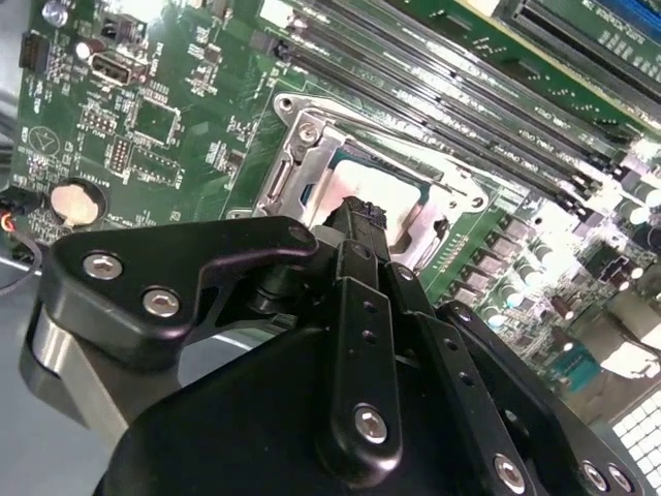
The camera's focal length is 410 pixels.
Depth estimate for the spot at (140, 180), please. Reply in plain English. In camera coordinates, the spot at (140, 180) has a depth of 178 mm.
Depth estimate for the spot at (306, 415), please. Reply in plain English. In camera coordinates, the spot at (306, 415) has a depth of 67 mm.
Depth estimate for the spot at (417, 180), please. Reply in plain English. In camera coordinates, the spot at (417, 180) has a depth of 175 mm.
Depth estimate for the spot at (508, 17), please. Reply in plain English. In camera coordinates, the spot at (508, 17) has a depth of 144 mm.
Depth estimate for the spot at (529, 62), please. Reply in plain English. In camera coordinates, the spot at (529, 62) has a depth of 133 mm.
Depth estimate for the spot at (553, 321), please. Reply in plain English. In camera coordinates, the spot at (553, 321) has a depth of 220 mm.
